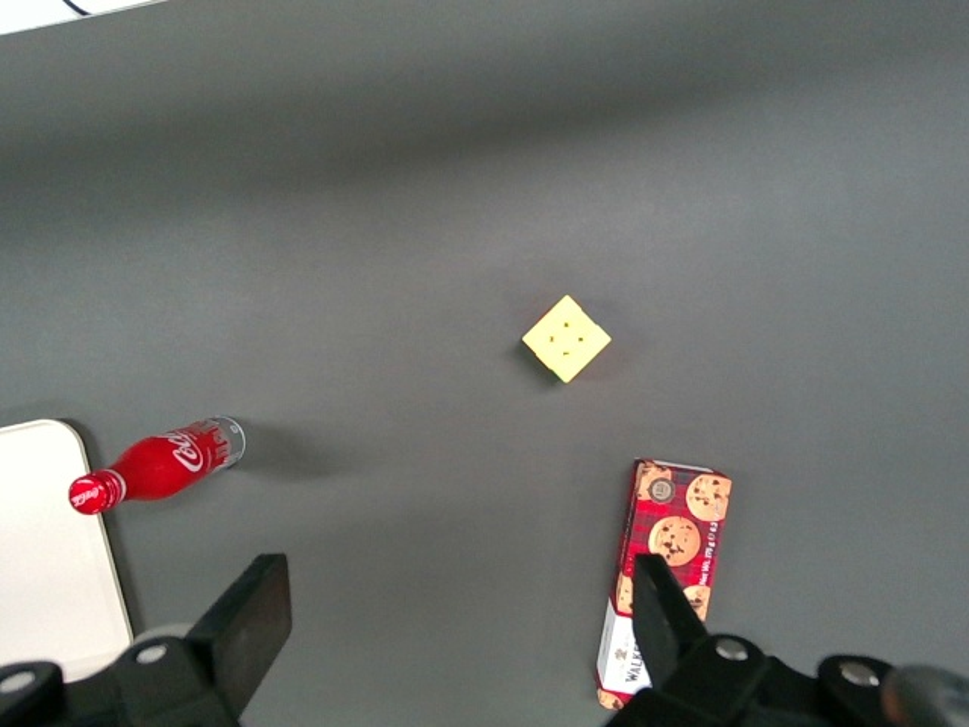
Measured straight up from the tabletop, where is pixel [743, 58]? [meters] About 0.000 metres
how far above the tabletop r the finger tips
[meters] About 0.421 metres
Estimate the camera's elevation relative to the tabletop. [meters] About 0.572 metres
